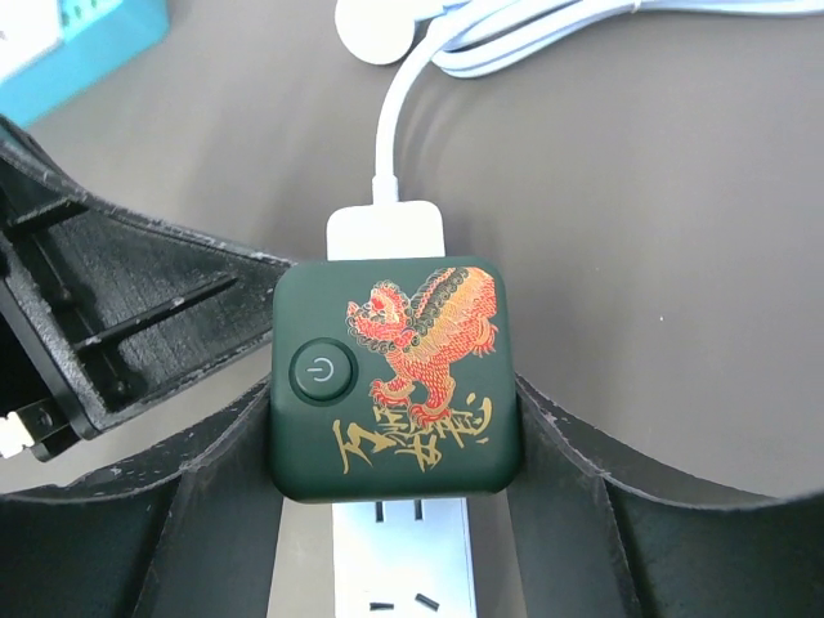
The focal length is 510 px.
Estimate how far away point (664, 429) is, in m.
0.17
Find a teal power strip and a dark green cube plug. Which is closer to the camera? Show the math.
Teal power strip: at (107, 32), depth ≈ 29.3 cm
Dark green cube plug: at (393, 379), depth ≈ 11.4 cm
Compare the depths: 11.4 < 29.3
Closer: dark green cube plug
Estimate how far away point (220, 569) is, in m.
0.08
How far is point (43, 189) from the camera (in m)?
0.14
